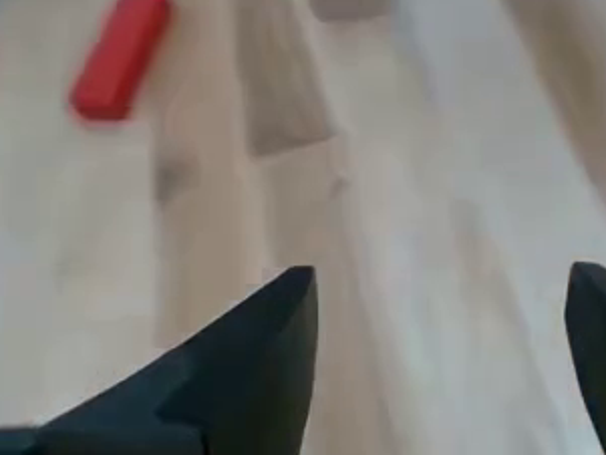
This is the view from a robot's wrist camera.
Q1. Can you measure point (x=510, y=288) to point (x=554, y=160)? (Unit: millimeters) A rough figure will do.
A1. Approx. 60 mm

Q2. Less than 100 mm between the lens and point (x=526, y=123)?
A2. No

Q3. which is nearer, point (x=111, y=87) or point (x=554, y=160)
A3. Point (x=554, y=160)

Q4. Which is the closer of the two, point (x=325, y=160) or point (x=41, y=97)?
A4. Point (x=325, y=160)

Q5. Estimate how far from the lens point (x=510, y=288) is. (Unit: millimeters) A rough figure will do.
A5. Approx. 234 mm

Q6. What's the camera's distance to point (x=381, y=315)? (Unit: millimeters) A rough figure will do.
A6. Approx. 241 mm

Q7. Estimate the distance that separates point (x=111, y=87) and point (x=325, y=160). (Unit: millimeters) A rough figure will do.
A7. Approx. 106 mm

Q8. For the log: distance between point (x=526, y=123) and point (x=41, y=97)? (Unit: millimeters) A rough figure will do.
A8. Approx. 233 mm

